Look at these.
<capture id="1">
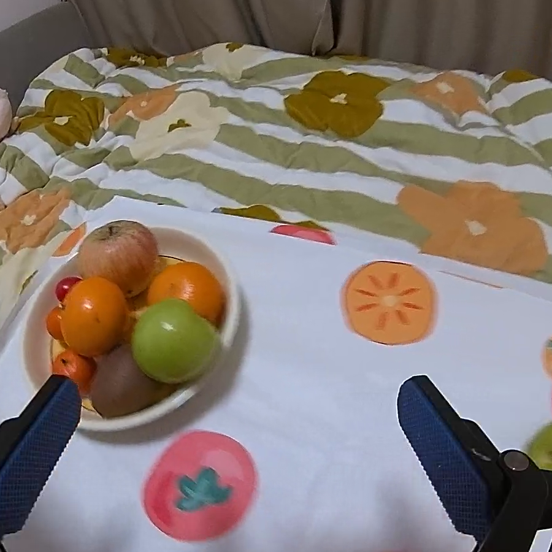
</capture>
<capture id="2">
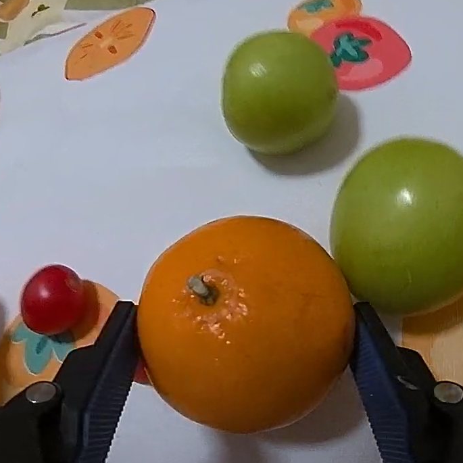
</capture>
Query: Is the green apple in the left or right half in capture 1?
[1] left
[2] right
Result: 1
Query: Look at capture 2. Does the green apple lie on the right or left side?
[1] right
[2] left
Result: 1
